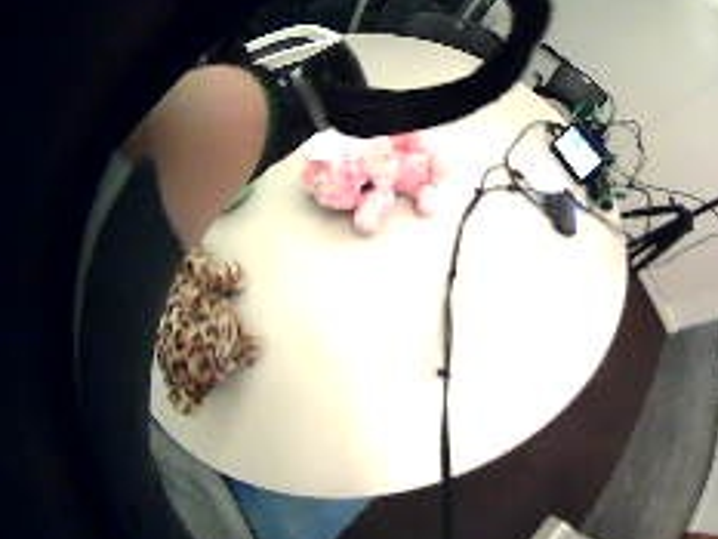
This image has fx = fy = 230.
Query: Pick the nearer of the spot at (300, 297) and the spot at (525, 133).
Result: spot at (300, 297)
Query: Pick the nearer of the spot at (568, 195) and the spot at (454, 331).
Result: spot at (454, 331)
Query: Pick the nearer of the spot at (534, 214) and the spot at (516, 303).
Result: spot at (516, 303)
Query: Measure the straight-line distance from the spot at (328, 260) to the spot at (568, 195). In inches, please.
Result: 15.9
Query: Give me the depth of the spot at (328, 260). In inches, please.
Result: 10.3
Query: How far is the spot at (534, 214) from the spot at (454, 331) (inches)?
Result: 9.4
